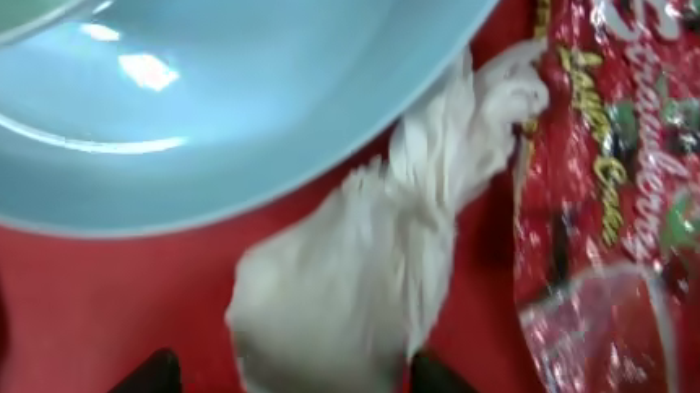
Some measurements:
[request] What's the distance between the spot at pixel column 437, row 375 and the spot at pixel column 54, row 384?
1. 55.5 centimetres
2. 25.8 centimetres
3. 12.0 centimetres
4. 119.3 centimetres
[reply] 3
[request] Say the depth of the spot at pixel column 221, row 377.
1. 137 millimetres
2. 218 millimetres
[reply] 1
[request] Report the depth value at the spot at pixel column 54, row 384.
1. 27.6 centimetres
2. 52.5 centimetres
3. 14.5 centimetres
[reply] 3
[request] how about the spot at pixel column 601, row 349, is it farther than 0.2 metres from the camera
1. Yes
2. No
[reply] 2
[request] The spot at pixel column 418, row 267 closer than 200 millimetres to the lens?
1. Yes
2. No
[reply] 1
